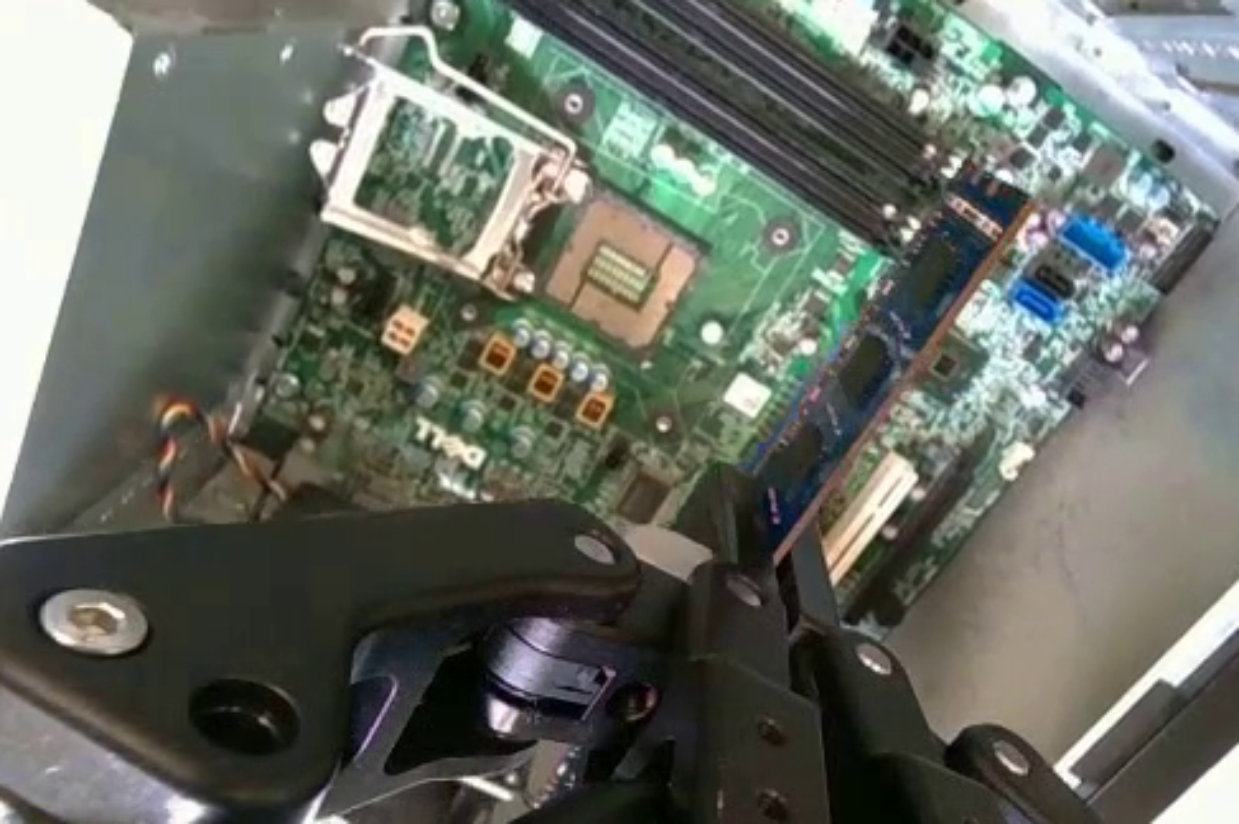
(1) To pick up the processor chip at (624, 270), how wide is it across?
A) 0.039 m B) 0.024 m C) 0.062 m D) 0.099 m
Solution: A
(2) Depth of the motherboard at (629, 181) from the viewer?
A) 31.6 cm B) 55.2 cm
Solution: A
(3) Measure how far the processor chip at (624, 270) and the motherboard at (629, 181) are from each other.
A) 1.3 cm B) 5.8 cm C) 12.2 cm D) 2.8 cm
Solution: D
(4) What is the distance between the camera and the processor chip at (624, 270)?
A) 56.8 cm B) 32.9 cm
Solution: B
